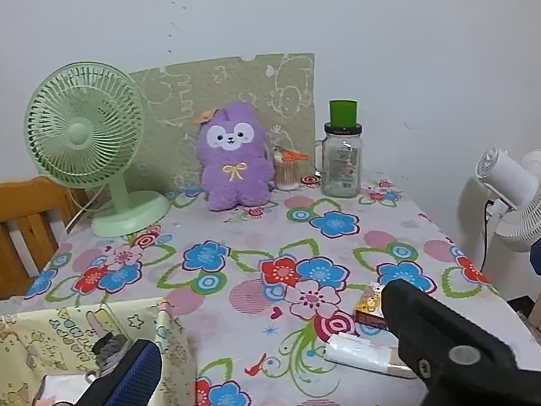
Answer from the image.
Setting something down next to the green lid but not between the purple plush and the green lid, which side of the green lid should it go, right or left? right
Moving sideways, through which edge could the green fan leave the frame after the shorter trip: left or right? left
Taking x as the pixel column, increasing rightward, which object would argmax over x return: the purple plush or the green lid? the green lid
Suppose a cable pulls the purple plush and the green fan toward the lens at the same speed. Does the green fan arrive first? yes
